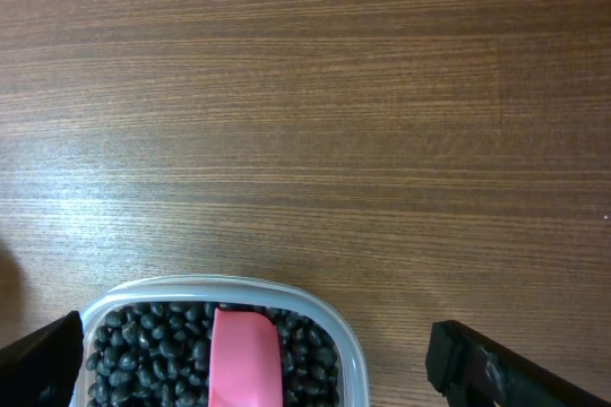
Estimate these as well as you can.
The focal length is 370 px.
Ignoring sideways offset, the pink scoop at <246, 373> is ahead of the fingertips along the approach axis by 5.4 centimeters.
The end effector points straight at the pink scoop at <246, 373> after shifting 0.7 centimeters to the left and 7.7 centimeters down.
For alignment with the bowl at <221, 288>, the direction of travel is left.
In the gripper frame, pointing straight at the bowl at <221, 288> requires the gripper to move down.
